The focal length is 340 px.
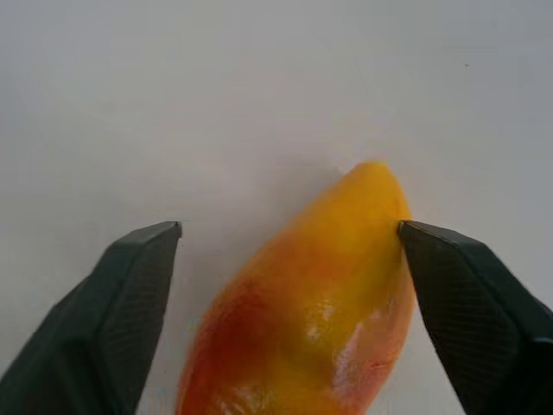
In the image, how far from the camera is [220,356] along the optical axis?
3.14 inches

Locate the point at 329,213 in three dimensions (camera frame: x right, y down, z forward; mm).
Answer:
(17, 2, 99)

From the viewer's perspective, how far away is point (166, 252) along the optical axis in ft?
0.28

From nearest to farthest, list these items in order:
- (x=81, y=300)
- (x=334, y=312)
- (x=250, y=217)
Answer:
1. (x=81, y=300)
2. (x=334, y=312)
3. (x=250, y=217)

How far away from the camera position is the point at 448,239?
0.08 meters

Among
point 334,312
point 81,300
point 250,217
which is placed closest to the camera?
point 81,300

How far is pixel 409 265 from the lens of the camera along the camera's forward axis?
96 millimetres

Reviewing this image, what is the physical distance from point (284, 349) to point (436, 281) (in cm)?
3.9

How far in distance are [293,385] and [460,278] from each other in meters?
0.04

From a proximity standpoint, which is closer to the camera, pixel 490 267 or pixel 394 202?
pixel 490 267

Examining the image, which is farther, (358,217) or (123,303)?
(358,217)

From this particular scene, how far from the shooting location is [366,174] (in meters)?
0.11

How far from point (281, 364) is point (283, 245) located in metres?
0.03

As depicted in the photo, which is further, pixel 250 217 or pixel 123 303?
pixel 250 217

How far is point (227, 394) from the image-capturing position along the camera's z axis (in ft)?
0.25

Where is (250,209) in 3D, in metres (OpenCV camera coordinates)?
(-0.009, 0.001, 0.140)

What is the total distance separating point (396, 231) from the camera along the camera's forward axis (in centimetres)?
10.2

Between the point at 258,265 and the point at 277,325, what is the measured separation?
0.02 m

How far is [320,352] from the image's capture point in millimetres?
78

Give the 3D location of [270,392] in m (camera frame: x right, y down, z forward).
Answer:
(0.000, 0.040, 0.074)

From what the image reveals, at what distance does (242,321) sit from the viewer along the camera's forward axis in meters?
0.08

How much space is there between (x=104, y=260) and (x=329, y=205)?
6.2 cm

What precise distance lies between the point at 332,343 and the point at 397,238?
0.128 feet
